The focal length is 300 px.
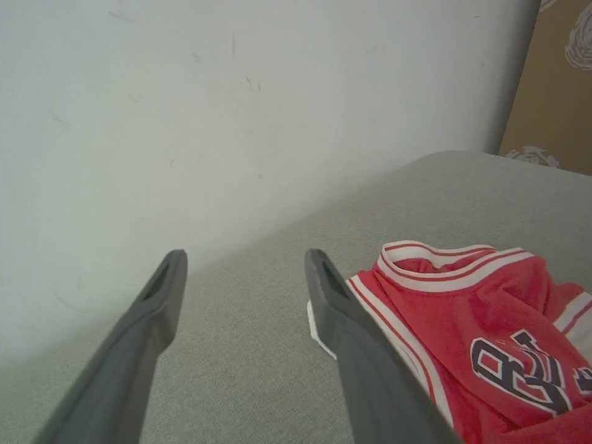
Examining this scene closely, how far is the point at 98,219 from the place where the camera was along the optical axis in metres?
0.423

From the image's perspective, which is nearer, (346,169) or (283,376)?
(283,376)

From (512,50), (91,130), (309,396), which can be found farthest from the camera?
(512,50)

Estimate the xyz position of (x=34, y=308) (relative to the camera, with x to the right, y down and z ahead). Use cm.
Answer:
(-40.2, 13.4, 42.1)

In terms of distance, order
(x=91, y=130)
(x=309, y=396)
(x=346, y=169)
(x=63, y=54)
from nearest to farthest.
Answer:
1. (x=309, y=396)
2. (x=63, y=54)
3. (x=91, y=130)
4. (x=346, y=169)

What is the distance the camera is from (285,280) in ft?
1.213

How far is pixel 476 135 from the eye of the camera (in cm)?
96.4

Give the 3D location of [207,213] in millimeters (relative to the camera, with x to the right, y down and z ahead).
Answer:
(-158, -14, 531)

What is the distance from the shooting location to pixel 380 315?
31.0cm

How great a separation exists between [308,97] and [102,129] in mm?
344

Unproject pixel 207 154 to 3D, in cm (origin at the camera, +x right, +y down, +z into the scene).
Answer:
(-14.4, -10.9, 48.2)

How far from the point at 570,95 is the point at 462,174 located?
2.022 feet

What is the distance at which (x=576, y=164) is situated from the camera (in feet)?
3.090

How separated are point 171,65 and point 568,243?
1.791ft

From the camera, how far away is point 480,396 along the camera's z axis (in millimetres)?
221

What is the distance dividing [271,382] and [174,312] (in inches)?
8.27

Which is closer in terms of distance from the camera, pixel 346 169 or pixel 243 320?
pixel 243 320

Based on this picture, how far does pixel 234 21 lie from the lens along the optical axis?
0.418 m

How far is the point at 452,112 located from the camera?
0.836m

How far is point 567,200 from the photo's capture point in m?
0.481

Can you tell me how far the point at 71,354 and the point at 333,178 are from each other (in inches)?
21.67

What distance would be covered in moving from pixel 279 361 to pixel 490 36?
921 millimetres

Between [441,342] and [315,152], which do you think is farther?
[315,152]
